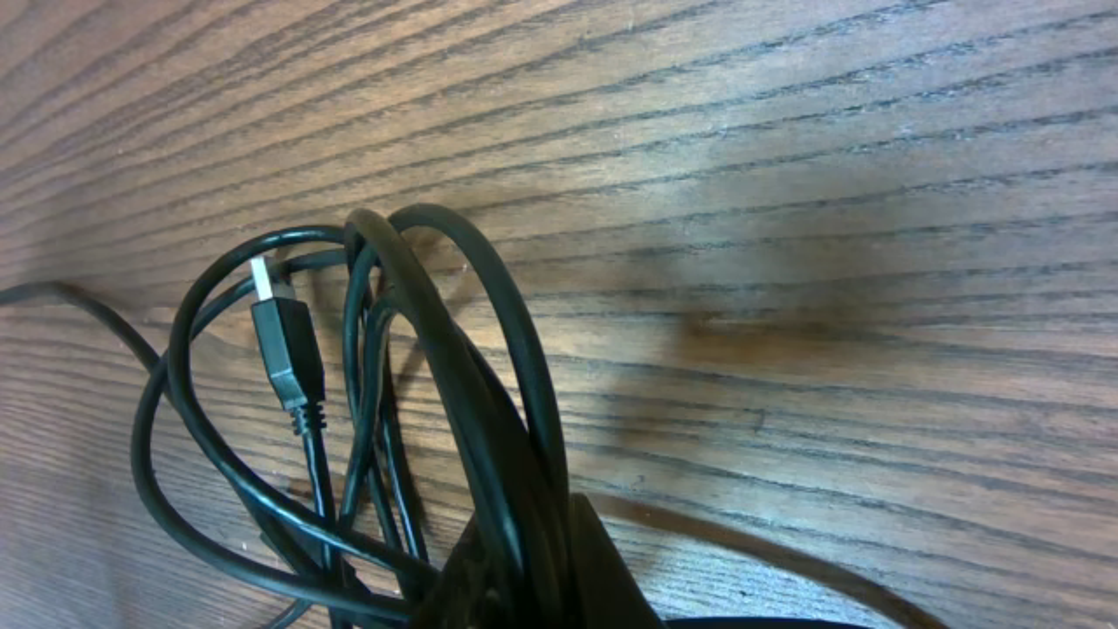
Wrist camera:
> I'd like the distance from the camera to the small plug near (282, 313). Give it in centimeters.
14.7 centimeters.
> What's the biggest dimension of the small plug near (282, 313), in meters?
0.048 meters.
